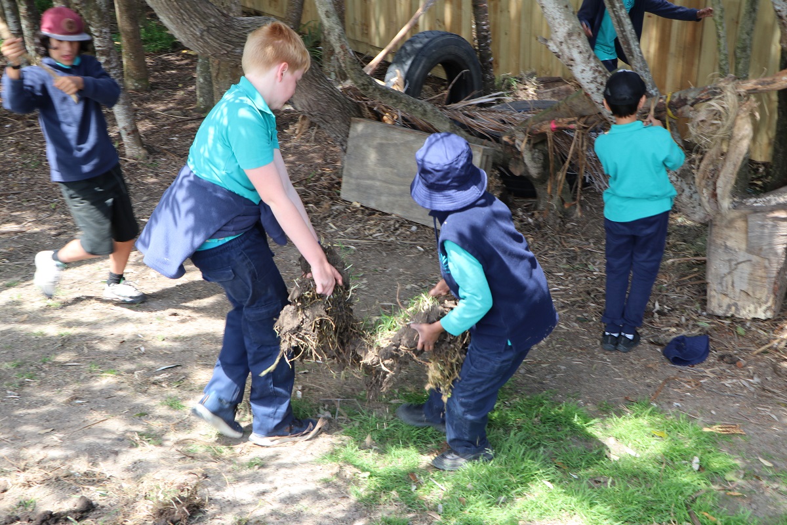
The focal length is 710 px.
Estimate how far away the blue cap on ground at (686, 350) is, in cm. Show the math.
Edges: (662, 351), (709, 349)
Real size ~ 27.2 cm
Apparent size = sqrt((709 - 662)**2 + (351 - 349)**2) = 47 px
Distance = focal length * real size / apparent size = 710 * 27.2 / 47 = 410.9 cm
